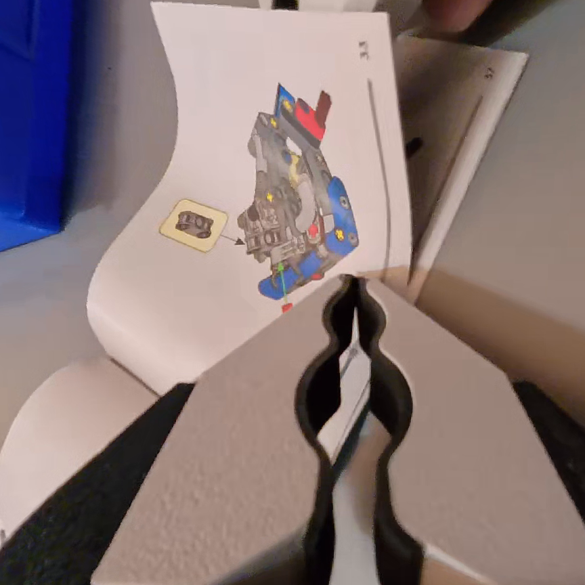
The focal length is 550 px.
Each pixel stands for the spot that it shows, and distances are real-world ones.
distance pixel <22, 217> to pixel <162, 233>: 6.7 centimetres
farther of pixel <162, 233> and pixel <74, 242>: Pixel <74, 242>
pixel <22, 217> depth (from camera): 22.7 centimetres
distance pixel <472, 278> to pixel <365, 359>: 3.6 centimetres
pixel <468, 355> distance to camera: 10.0 centimetres
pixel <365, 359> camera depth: 14.7 centimetres
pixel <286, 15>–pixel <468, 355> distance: 9.1 centimetres
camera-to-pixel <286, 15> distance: 13.6 centimetres
